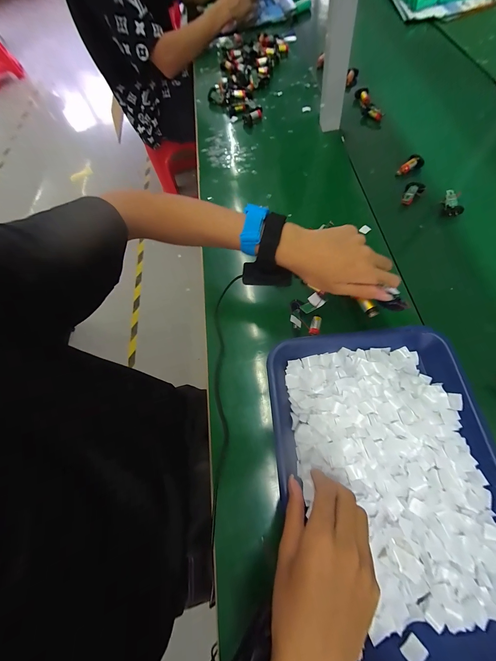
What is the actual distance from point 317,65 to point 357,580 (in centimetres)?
110.3

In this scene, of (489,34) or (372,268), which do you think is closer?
(372,268)

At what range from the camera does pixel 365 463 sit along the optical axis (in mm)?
294

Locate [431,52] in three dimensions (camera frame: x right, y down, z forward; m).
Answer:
(0.525, -0.788, 0.637)

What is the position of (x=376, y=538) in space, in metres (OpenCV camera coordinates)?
(0.144, 0.228, 0.266)

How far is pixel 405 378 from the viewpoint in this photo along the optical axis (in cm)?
32.7

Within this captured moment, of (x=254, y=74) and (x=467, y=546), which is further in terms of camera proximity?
(x=254, y=74)

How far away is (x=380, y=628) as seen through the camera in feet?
0.797

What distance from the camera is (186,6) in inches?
37.91

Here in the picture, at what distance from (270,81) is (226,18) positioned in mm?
350

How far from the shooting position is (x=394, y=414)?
308 millimetres

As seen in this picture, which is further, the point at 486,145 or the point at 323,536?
the point at 486,145

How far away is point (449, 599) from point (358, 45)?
1234 millimetres

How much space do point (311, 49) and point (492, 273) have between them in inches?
34.35

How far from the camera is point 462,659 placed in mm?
221

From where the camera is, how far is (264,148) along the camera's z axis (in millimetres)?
556

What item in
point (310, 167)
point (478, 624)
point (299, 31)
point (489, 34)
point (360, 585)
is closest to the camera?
point (360, 585)

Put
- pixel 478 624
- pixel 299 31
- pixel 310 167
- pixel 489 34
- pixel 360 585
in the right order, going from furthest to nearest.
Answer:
pixel 299 31 → pixel 489 34 → pixel 310 167 → pixel 478 624 → pixel 360 585

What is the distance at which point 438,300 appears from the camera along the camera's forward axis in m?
0.472

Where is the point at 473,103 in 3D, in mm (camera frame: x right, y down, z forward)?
(584, -585, 577)

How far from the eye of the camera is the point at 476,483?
27.0 cm

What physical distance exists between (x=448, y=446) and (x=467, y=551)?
10.1 cm

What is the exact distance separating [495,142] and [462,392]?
693 millimetres
